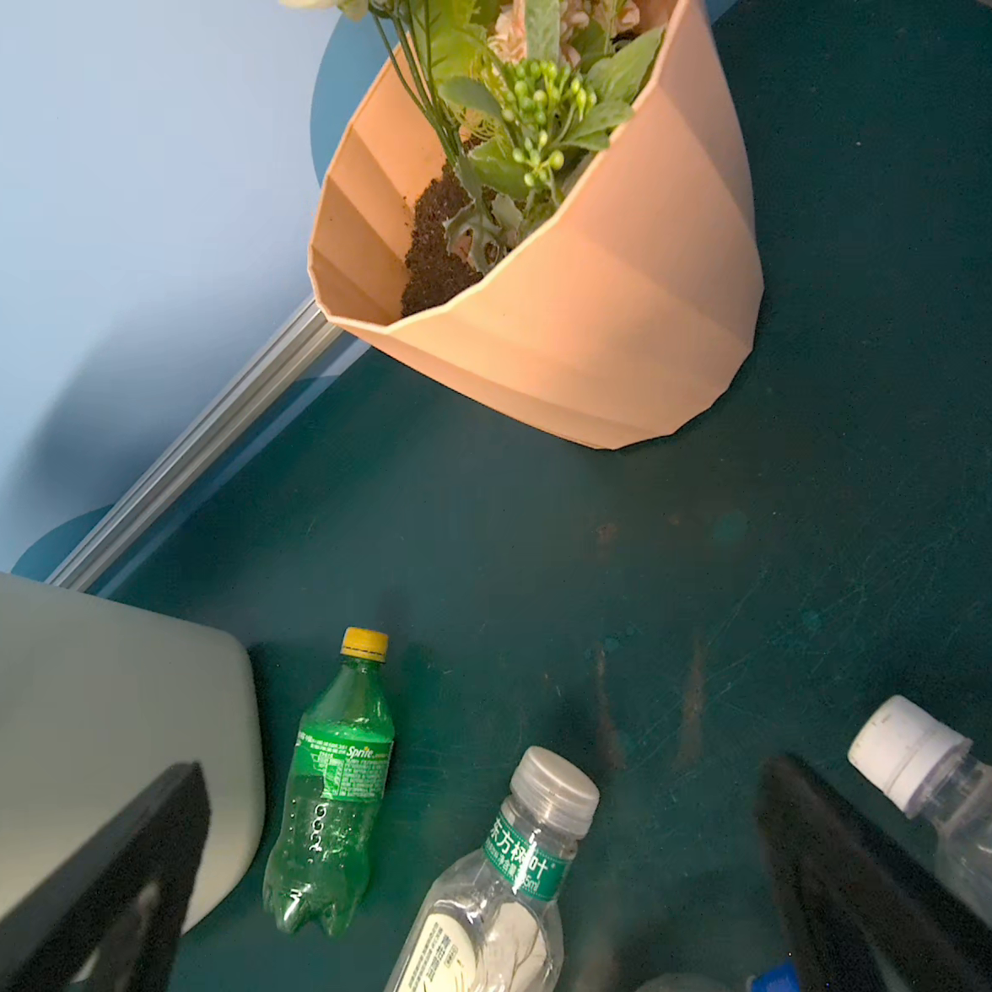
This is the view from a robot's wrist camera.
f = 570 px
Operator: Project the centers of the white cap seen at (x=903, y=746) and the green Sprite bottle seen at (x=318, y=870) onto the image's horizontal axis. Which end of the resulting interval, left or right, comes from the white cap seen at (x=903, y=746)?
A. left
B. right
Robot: B.
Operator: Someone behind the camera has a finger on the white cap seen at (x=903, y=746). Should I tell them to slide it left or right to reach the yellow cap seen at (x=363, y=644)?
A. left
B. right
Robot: A.
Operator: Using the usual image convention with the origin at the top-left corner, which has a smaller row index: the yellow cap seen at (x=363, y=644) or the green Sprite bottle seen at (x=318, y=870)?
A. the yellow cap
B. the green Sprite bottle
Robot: A.
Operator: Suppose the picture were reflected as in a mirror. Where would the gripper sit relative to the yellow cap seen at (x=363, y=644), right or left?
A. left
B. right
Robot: A.
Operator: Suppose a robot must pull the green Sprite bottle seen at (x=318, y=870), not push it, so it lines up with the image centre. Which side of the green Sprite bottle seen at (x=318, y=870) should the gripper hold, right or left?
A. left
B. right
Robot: B.
